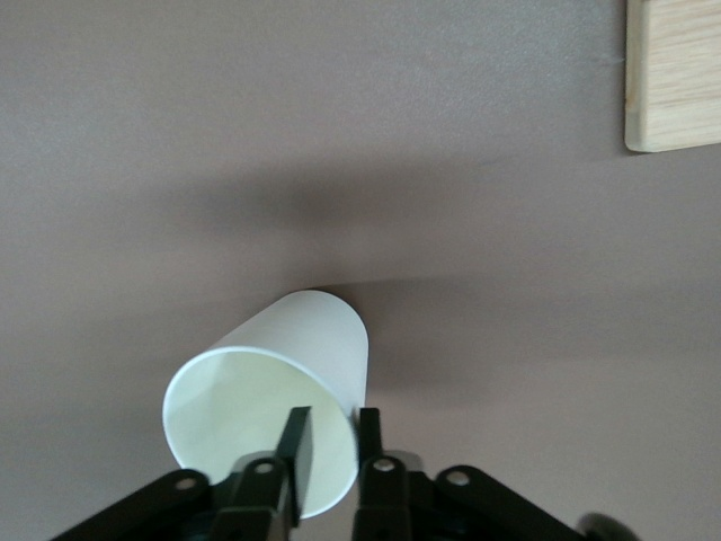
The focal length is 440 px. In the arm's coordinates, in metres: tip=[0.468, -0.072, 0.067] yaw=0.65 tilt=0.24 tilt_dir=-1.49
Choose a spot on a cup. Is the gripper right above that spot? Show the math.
Cup: at (299, 354)
Spot straight below the gripper: (358, 341)
Offset right in the picture ≈ -0.010 m
Offset up in the picture ≈ 0.036 m, after correcting for the viewing angle (in raw pixels, the point is below the landing spot)
Picture right, in the arm's axes = (cos(yaw), sin(yaw)) = (cos(0.65), sin(0.65)) = (0.796, 0.605)
Picture up, in the arm's axes = (-sin(yaw), cos(yaw)) = (-0.605, 0.796)
Move = offset right × picture right + offset up × picture up = -0.010 × (0.796, 0.605) + 0.036 × (-0.605, 0.796) = (-0.030, 0.023) m
New position = tip + move = (0.468, -0.072) + (-0.030, 0.023) = (0.438, -0.049) m
Length of the move = √((-0.030)² + 0.023²) = 0.038 m
Lined up (within 0.02 m)? 0.038 ≥ 0.02, so no
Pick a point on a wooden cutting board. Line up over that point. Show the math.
Wooden cutting board: at (671, 34)
Spot straight below the gripper: (358, 341)
Offset right in the picture ≈ 0.123 m
Offset up in the picture ≈ 0.142 m
Picture right, in the arm's axes = (cos(yaw), sin(yaw)) = (cos(0.65), sin(0.65)) = (0.796, 0.605)
Picture up, in the arm's axes = (-sin(yaw), cos(yaw)) = (-0.605, 0.796)
Move = offset right × picture right + offset up × picture up = 0.123 × (0.796, 0.605) + 0.142 × (-0.605, 0.796) = (0.012, 0.187) m
New position = tip + move = (0.468, -0.072) + (0.012, 0.187) = (0.480, 0.115) m
Length of the move = √(0.012² + 0.187²) = 0.187 m
Lined up to begin with (within 0.02 m)? 0.187 ≥ 0.02, so no
